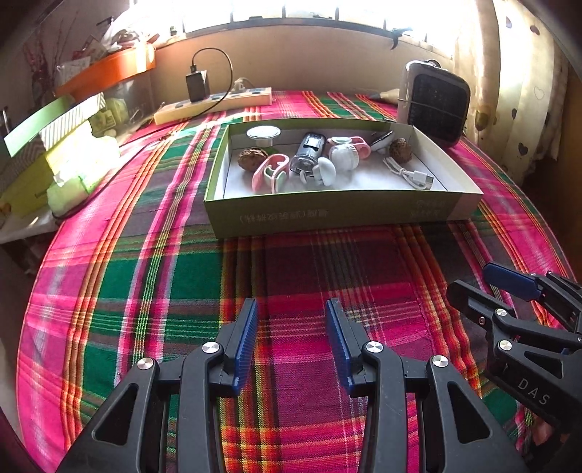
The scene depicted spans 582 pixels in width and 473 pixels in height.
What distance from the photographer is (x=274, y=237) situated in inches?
6.39

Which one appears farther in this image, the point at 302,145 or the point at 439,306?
the point at 302,145

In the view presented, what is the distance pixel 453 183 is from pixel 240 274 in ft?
0.757

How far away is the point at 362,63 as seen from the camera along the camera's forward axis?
1.452ft

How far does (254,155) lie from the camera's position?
0.629ft

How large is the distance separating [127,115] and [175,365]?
604mm

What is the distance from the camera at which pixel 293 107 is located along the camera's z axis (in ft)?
1.196

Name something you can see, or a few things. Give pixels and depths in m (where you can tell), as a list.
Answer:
- white knob (326,171): 0.182 m
- pink clip (271,177): 0.184 m
- white round cap (263,133): 0.204 m
- plaid cloth (153,277): 0.143 m
- coiled white cable (409,174)
- green box (327,215): 0.151 m

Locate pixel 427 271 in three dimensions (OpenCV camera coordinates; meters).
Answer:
(0.101, 0.018, 0.143)

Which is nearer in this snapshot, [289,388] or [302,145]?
[289,388]

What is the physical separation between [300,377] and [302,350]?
1.6cm

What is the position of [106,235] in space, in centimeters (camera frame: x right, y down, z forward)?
(-18.6, -1.2, 16.9)

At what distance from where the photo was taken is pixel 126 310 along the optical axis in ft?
0.410

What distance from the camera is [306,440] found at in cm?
8.2

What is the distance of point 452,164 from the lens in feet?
0.605

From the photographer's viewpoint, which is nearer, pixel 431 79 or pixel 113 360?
pixel 113 360

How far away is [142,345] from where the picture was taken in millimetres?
110

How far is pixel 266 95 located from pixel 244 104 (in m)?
0.046
